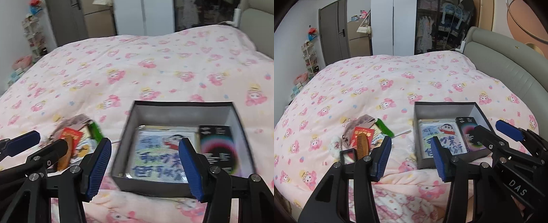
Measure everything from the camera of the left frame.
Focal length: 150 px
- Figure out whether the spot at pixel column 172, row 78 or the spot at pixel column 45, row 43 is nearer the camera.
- the spot at pixel column 172, row 78
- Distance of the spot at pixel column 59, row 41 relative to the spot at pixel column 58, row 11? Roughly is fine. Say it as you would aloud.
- sixty-five centimetres
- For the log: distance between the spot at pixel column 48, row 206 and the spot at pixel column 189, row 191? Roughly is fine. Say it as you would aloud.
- twenty-six centimetres
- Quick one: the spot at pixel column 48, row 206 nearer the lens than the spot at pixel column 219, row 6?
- yes
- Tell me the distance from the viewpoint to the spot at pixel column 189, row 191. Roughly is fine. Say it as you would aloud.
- twenty-five centimetres
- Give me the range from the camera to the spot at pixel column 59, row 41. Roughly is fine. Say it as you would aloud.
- two hundred forty-seven centimetres
